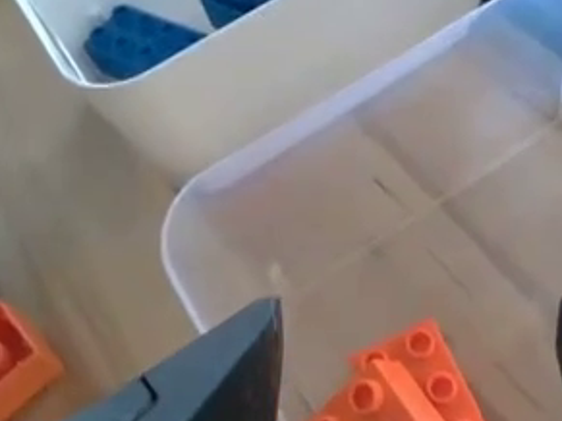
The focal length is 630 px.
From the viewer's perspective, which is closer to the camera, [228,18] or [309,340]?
[309,340]

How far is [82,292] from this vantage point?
279 millimetres

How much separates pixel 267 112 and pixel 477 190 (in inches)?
3.74

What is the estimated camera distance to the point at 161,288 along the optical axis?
27.1cm

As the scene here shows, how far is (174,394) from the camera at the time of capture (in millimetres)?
72

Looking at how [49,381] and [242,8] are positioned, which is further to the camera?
[242,8]

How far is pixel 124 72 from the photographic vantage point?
320 millimetres

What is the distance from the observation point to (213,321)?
0.257 metres

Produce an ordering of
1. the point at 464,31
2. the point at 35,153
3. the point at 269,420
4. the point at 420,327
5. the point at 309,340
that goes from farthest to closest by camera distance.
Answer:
the point at 35,153, the point at 464,31, the point at 309,340, the point at 420,327, the point at 269,420

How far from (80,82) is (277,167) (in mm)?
94

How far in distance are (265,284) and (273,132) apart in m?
0.068

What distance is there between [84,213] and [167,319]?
0.072 metres

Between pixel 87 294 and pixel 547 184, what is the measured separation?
0.200m

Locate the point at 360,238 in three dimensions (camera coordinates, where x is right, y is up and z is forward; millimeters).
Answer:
(34, -12, 260)

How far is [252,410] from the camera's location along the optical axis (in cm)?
8.6

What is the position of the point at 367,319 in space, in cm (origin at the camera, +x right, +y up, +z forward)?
(3.4, -4.2, 24.1)

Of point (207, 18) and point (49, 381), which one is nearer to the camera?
point (49, 381)

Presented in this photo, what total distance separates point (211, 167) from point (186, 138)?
0.025 m

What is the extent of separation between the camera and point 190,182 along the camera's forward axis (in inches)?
11.20

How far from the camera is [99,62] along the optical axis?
32.8 centimetres

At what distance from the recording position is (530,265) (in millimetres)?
235

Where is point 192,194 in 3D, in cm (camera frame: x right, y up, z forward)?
(-3.8, 0.7, 28.8)

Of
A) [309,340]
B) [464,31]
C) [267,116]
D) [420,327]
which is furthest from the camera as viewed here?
[464,31]
